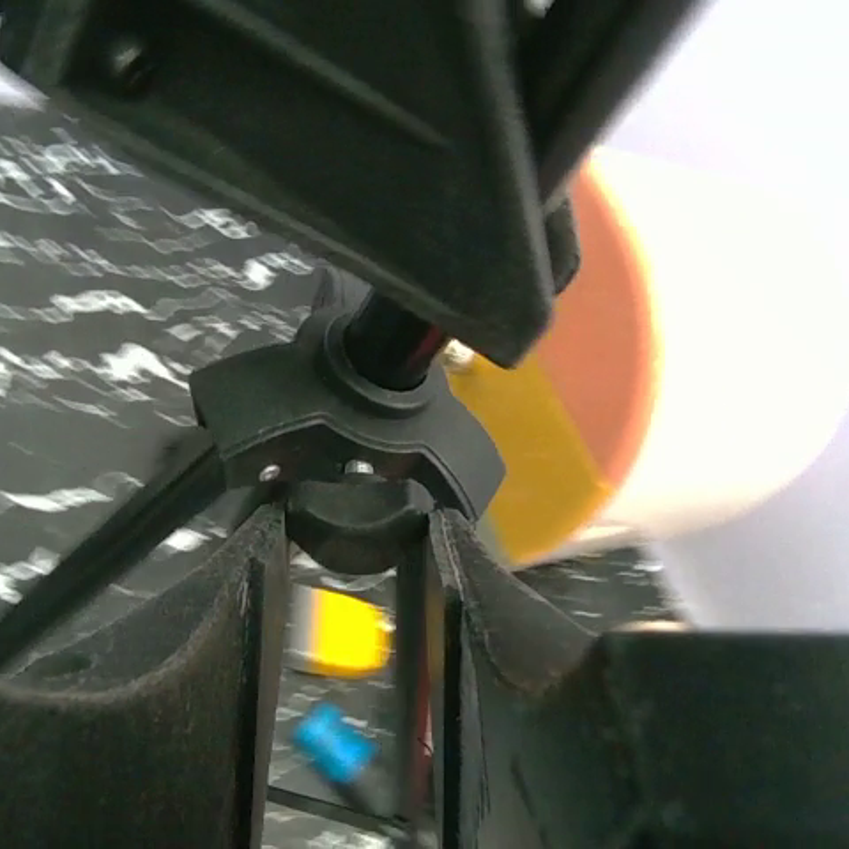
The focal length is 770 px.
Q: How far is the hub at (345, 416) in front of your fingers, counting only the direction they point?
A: approx. 0.6 inches
